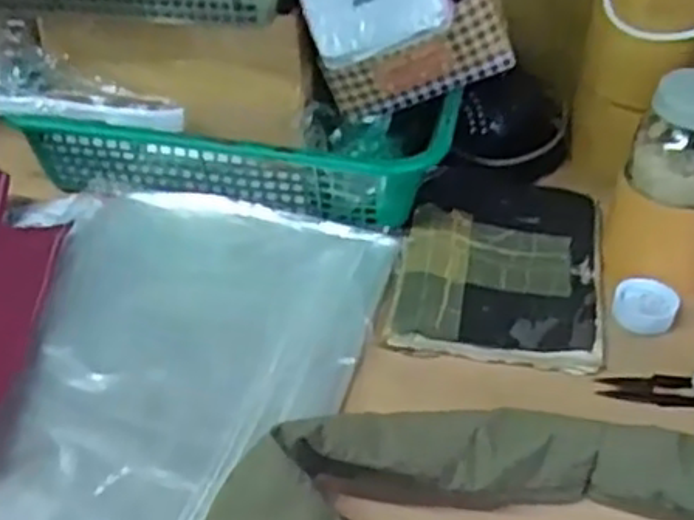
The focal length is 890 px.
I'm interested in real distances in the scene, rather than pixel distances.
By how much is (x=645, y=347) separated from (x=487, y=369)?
11.2 cm

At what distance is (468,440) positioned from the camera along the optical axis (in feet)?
1.509

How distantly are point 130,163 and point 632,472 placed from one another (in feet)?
1.421

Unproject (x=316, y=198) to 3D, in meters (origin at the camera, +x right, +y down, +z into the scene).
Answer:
(-0.022, -0.044, 0.661)

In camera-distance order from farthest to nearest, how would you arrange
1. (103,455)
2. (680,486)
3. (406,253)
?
1. (406,253)
2. (103,455)
3. (680,486)

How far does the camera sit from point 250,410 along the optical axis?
0.528 meters

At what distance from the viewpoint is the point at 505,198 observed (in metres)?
0.729

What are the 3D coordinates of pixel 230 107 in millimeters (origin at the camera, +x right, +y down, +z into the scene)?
(-88, -113, 678)

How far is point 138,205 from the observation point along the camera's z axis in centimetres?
69.6

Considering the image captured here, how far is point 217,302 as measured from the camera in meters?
0.596

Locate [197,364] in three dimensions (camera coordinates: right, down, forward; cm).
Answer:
(-9.5, 6.7, 55.8)

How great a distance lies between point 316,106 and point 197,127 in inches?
3.69

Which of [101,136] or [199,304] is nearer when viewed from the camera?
[199,304]

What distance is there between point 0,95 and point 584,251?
443 millimetres

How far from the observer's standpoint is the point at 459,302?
0.610 metres

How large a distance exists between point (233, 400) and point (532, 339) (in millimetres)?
201

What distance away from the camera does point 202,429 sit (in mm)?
519

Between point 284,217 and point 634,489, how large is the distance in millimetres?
327

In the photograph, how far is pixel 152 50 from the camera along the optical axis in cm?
68.4

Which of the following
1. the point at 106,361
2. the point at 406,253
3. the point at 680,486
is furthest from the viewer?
the point at 406,253

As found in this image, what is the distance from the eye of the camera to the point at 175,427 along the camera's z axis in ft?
1.707

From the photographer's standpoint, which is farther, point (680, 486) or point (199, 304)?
point (199, 304)

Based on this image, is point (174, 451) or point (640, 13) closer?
point (174, 451)
